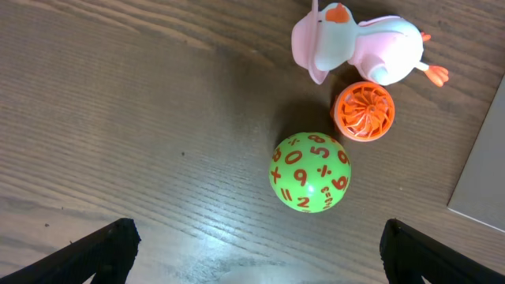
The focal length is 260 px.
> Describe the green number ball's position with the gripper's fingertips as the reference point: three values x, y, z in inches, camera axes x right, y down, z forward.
(1.6, -0.7, 3.4)
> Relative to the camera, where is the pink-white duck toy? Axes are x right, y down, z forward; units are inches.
(3.7, -3.0, 7.7)
